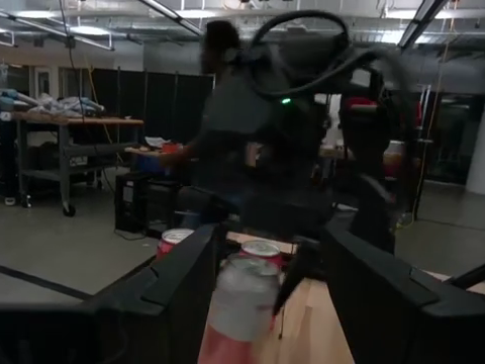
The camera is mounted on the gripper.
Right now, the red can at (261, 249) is 335 mm from the gripper tips.
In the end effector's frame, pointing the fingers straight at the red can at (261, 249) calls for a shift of 15 mm right and 174 mm down.
